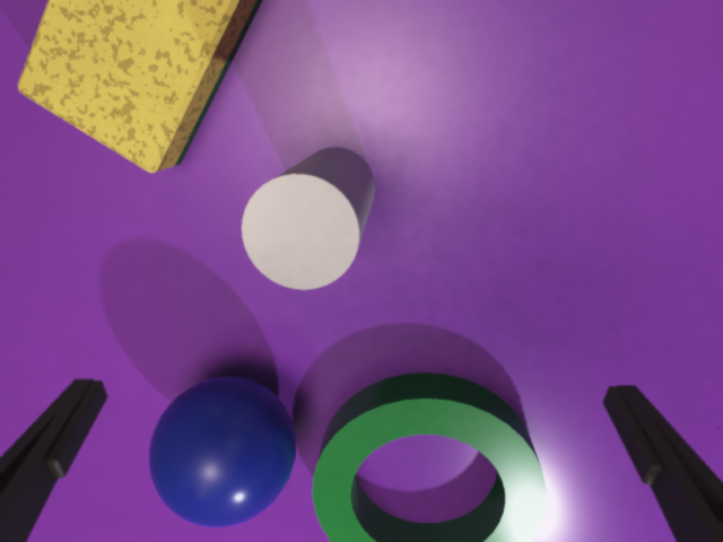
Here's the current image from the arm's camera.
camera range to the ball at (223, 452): 21.4 centimetres
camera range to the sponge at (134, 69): 19.9 centimetres
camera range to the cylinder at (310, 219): 15.3 centimetres
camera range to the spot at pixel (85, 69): 20.0 centimetres
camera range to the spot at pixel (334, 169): 17.1 centimetres
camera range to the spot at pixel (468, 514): 28.5 centimetres
